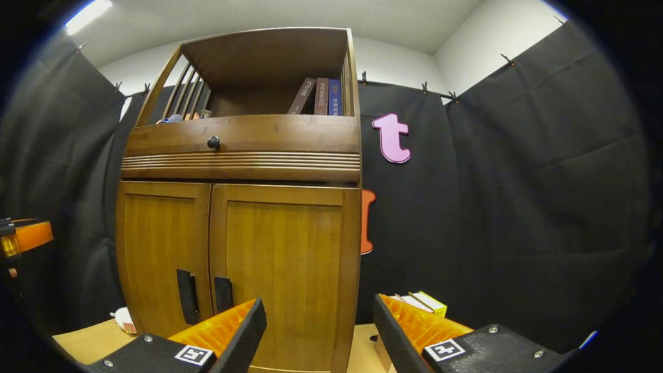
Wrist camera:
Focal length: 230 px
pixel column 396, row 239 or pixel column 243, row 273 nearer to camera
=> pixel column 243, row 273
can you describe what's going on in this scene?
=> a tall wooden piece of furniture stands in a space hung with black cloth, with some things sitting on its upper shelf. pink and orange cutout shapes are on the dark backdrop to its right, and gripper fingers with orange pads reach in from the bottom.
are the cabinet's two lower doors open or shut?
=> both of the lower doors are shut.
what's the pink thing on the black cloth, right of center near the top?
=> a pink letter t
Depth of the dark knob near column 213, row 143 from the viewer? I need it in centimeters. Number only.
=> 36.8
